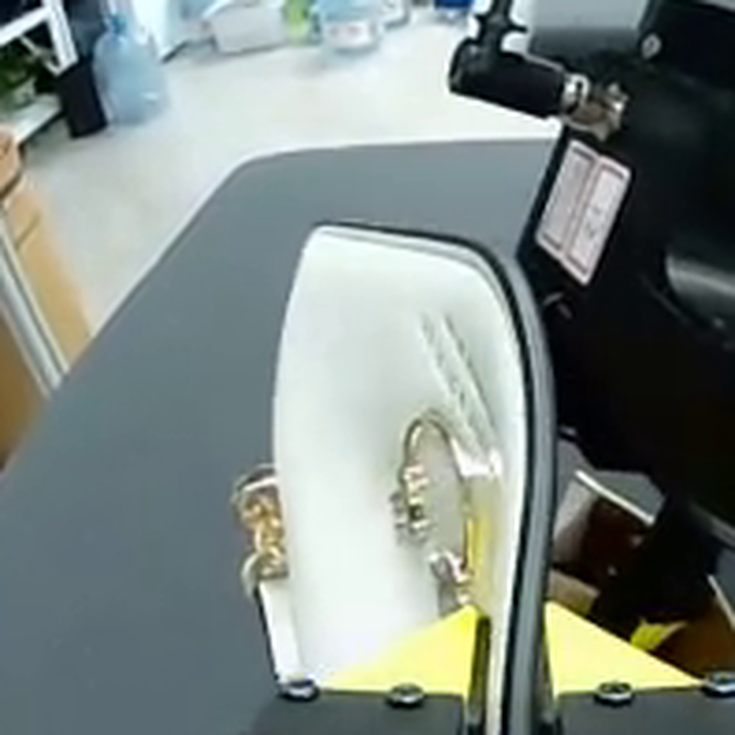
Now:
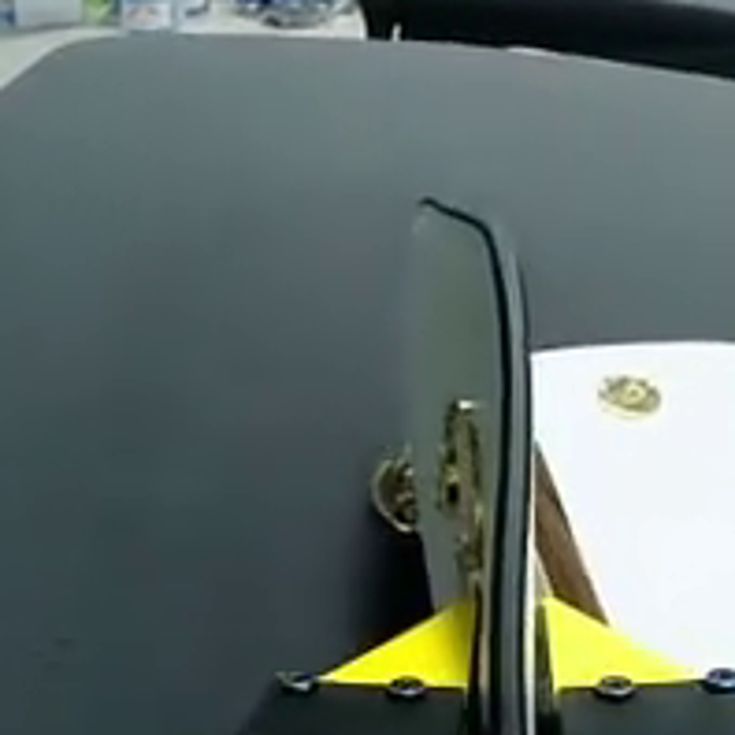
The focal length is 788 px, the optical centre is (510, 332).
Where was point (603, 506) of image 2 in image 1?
hidden
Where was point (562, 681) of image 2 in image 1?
on the gripper
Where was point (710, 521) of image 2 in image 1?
hidden
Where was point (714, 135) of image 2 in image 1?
out of view
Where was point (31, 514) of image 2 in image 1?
[220, 645]
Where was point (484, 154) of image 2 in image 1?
hidden
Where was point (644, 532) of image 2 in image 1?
hidden
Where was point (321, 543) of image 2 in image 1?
hidden
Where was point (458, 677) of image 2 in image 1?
on the gripper
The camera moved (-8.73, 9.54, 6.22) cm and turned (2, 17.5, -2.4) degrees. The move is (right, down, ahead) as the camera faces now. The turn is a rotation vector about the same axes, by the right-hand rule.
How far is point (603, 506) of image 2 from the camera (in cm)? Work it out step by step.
Same point in image 1: hidden, so can't triangulate
Depth by eye ≈ 17.6 cm
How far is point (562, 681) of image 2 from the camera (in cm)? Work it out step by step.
Same point in image 1: it moves with the camera, so can't triangulate
Depth by eye ≈ 9.1 cm
